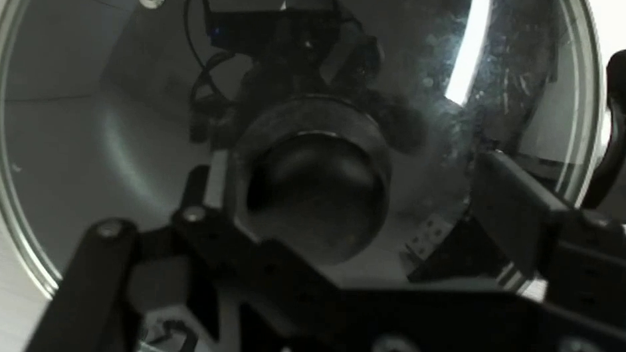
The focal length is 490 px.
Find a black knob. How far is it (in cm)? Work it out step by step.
Position in the image: (315, 194)
Edges: (254, 164), (379, 224)
Apparent size = sqrt((379 - 254)^2 + (224 - 164)^2) = 139 px
Physical size: about 4.2 cm
Depth = focal length * physical size / apparent size = 490 * 4.2 / 139 = 14.8 cm
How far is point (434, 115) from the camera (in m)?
0.18
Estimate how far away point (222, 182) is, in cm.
13.5
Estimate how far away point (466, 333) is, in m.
0.09
